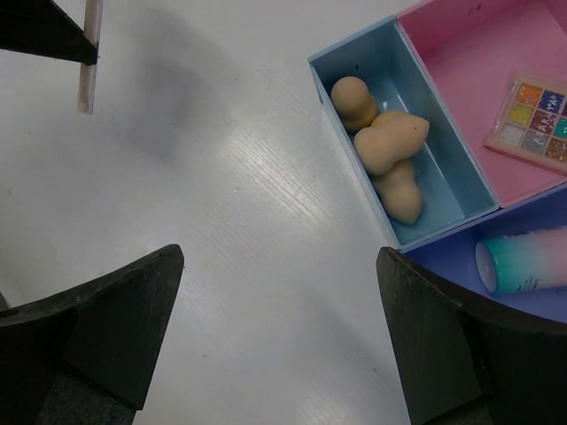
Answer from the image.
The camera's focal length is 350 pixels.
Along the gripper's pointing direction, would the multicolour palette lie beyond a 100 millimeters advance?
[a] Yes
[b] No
[a]
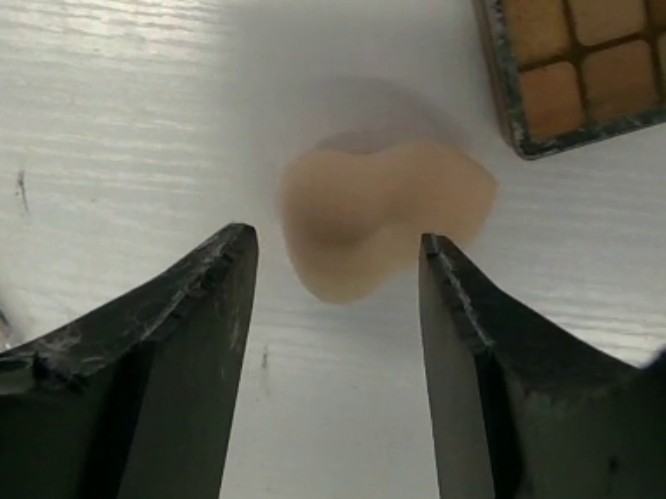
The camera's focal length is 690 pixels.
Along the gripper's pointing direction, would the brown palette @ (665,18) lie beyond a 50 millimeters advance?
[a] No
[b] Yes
[b]
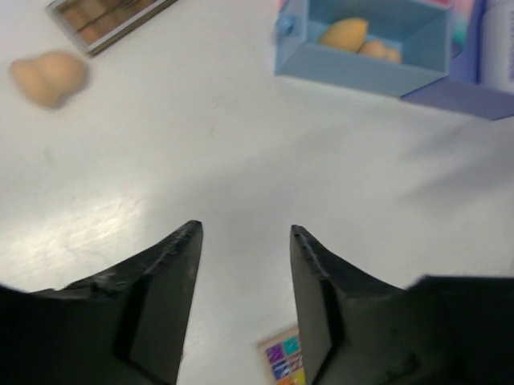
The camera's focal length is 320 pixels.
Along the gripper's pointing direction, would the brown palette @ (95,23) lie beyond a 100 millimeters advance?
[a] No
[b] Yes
[b]
